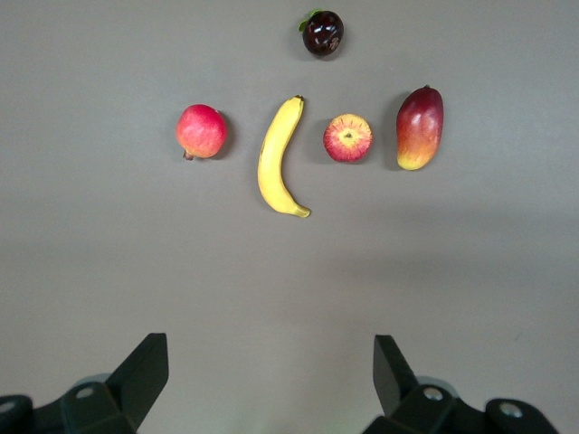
Robot, how far forward along the tool axis is the apple located at (348, 133) from your fingertips?
35.8 centimeters
How far is the banana displaced vertically from the end effector's aim, in the end effector frame?
up 6.9 centimeters
Which way should you move, and how far in each direction, so you point directly at the apple located at (348, 133)?
right 9.1 centimeters / up 15.8 centimeters
